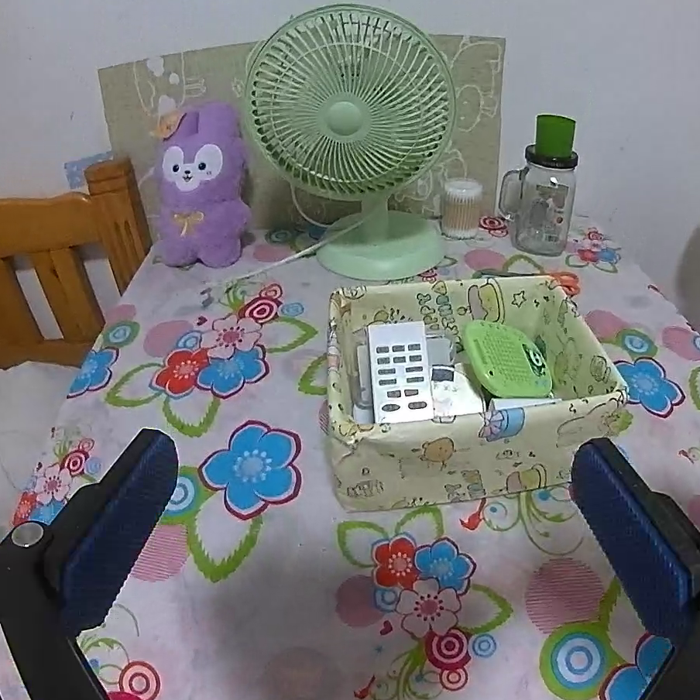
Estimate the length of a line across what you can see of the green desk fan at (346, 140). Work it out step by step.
Physical span ~ 20.7 cm
Edge pixels: (249, 133), (444, 149)
Span in pixels = sqrt((444 - 249)**2 + (149 - 133)**2) = 196 px
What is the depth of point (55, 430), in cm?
37.7
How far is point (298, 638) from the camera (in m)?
0.24
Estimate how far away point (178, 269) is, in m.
0.63
